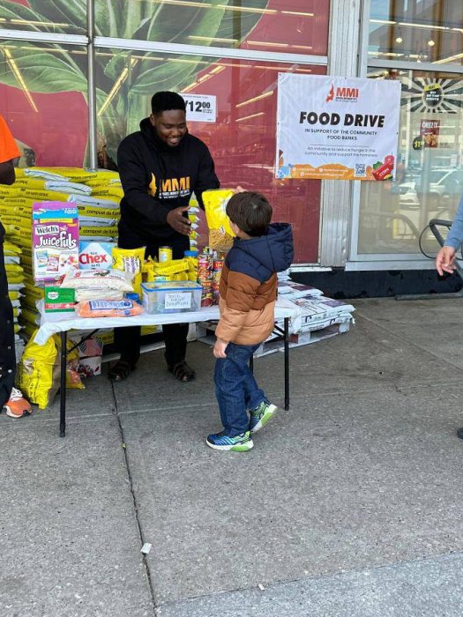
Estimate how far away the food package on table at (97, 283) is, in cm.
320.4
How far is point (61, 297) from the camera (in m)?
3.174
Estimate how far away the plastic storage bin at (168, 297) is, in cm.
323.4
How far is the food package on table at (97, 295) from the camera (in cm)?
318.0
